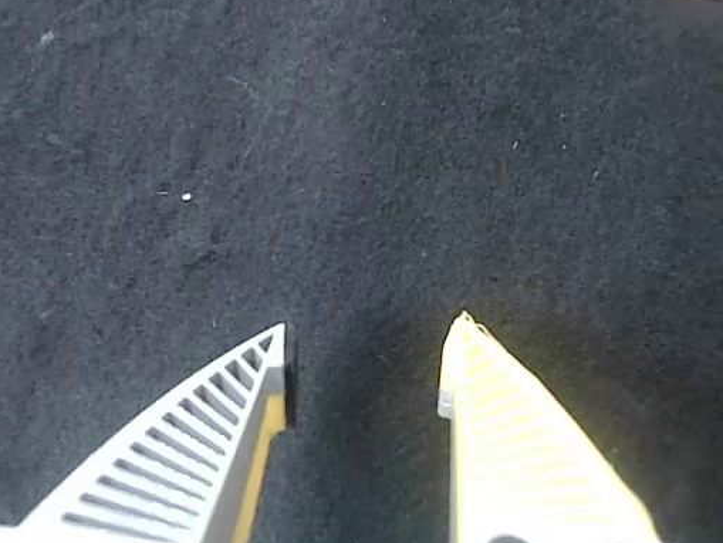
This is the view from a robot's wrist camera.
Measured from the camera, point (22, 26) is 17 centimeters away.
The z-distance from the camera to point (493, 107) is 15 centimeters.
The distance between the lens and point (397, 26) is 15 centimeters.
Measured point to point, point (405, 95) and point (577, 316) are 6 centimeters apart.
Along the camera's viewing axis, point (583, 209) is 14 centimeters out.
